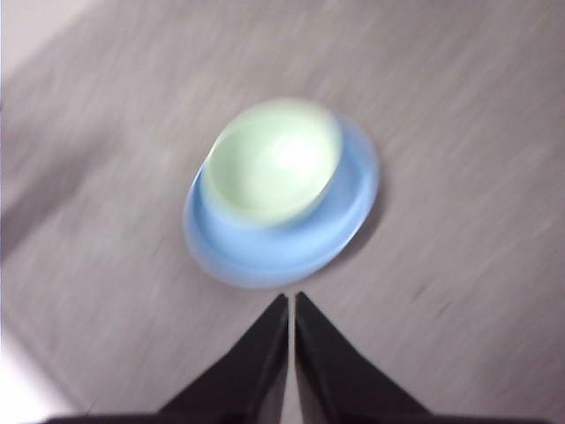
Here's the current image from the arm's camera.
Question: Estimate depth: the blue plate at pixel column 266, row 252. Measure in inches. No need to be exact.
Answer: 16 in

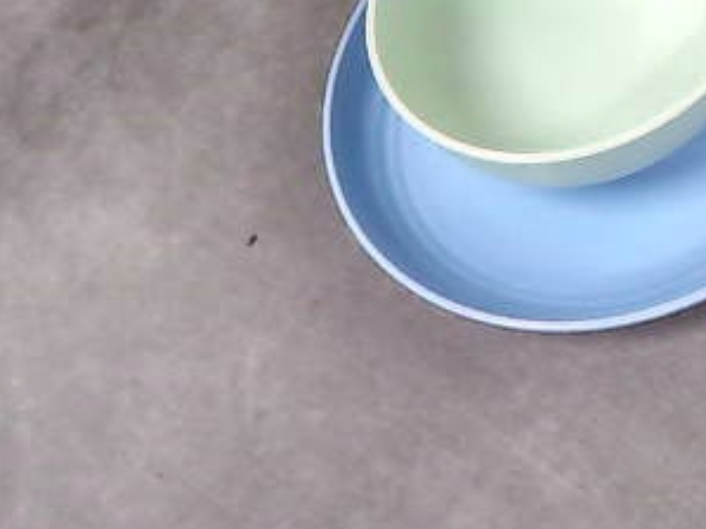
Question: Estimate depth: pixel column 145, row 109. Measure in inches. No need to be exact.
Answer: 19 in

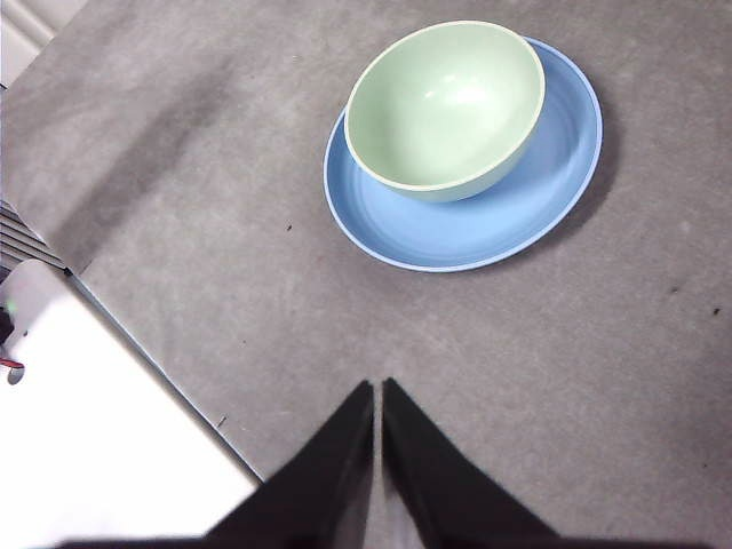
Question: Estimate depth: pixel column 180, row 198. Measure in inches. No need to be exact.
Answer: 19 in

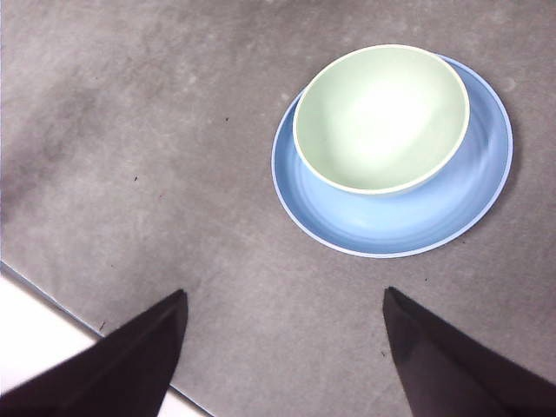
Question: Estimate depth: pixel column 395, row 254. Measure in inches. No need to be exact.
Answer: 12 in

